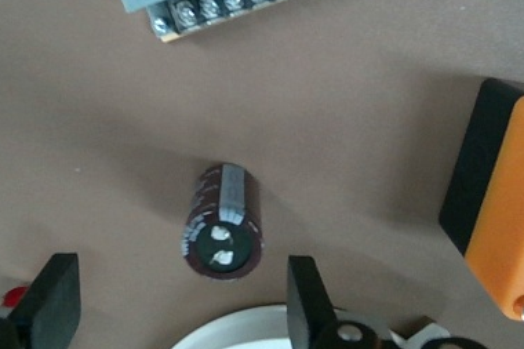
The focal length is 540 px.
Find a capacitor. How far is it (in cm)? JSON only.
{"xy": [221, 246], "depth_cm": 19.1}
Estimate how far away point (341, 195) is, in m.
0.234
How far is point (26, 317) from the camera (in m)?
0.121
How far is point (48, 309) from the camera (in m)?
0.129
